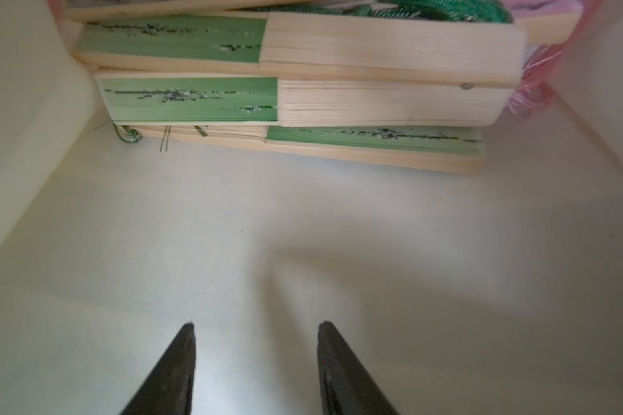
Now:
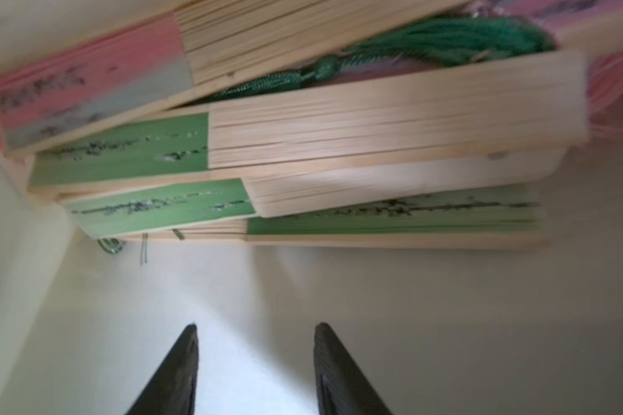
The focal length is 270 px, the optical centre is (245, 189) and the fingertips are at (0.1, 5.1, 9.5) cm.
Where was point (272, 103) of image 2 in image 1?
[321, 20]
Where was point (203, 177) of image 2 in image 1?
[252, 68]
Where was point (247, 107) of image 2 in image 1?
[300, 20]
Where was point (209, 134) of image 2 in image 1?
[265, 34]
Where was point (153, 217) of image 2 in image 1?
[185, 109]
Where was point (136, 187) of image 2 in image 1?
[180, 73]
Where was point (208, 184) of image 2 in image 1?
[249, 82]
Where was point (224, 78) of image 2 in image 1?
out of view
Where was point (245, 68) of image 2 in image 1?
out of view
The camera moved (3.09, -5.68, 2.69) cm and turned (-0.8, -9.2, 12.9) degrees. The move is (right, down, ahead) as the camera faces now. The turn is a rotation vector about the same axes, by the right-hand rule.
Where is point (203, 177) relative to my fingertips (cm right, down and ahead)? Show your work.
In image 1: (252, 68)
Lens distortion: small, but non-square pixels can throw off triangulation
Estimated depth ~ 10.9 cm
Right of the camera = (x - centre x) * depth / focal length = (203 - 245) * 10.9 / 270 = -1.7 cm
Down from the camera = (y - centre y) * depth / focal length = (177 - 189) * 10.9 / 270 = -0.5 cm
From the fingertips = (right, down, depth) - fingertips = (-1.7, -0.5, 10.9) - (0.1, 5.1, 9.5) = (-1.8, -5.6, 1.4) cm
Between the fingers? no
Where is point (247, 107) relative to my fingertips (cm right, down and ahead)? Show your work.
In image 1: (300, 20)
Lens distortion: small, but non-square pixels can throw off triangulation
Estimated depth ~ 10.8 cm
Right of the camera ~ 0.1 cm
Down from the camera ~ -3.0 cm
From the fingertips = (right, down, depth) - fingertips = (0.1, -3.0, 10.8) - (0.1, 5.1, 9.5) = (0.0, -8.1, 1.3) cm
Between the fingers? no
